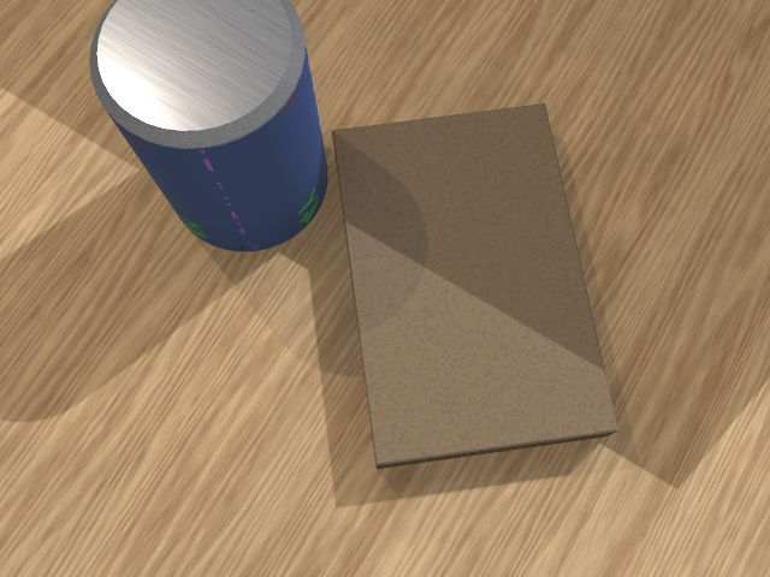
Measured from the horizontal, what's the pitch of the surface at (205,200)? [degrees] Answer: 90
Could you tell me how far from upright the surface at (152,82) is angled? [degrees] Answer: 90
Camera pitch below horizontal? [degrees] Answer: 73
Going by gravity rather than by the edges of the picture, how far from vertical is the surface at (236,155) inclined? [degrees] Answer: 0
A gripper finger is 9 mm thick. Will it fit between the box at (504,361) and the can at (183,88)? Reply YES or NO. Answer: NO
